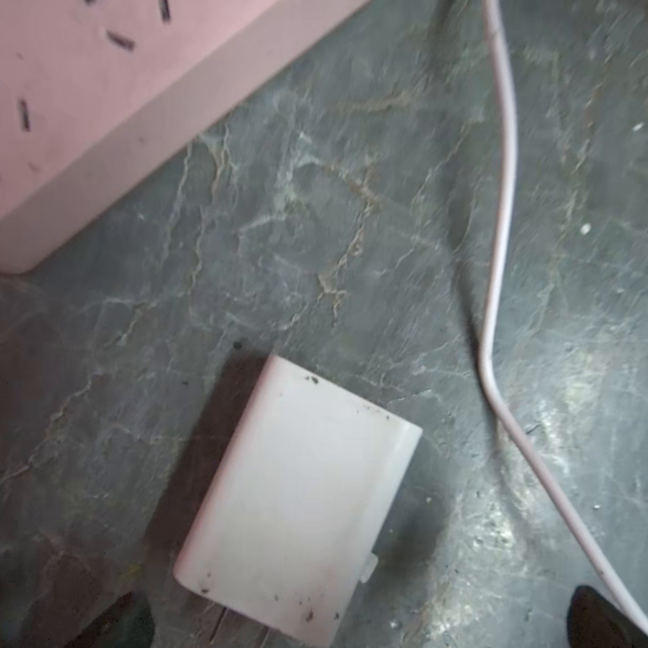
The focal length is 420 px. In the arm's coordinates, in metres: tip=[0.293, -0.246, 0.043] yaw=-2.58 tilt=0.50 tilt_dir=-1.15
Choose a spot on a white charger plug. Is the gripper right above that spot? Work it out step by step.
White charger plug: pixel (302, 500)
Where the gripper would land: (354, 578)
Error right in the picture ≈ -0.014 m
Error up in the picture ≈ 0.019 m
Picture right, in the arm's axes = (cos(yaw), sin(yaw)) = (cos(-2.58), sin(-2.58)) = (-0.846, -0.533)
Picture up, in the arm's axes = (-sin(yaw), cos(yaw)) = (0.533, -0.846)
Move = error right × picture right + error up × picture up = -0.014 × (-0.846, -0.533) + 0.019 × (0.533, -0.846) = (0.022, -0.009) m
New position = tip + move = (0.293, -0.246) + (0.022, -0.009) = (0.315, -0.255) m
Length of the move = √(0.022² + (-0.009)²) = 0.024 m
Lined up (within 0.02 m)? 0.024 ≥ 0.02, so no
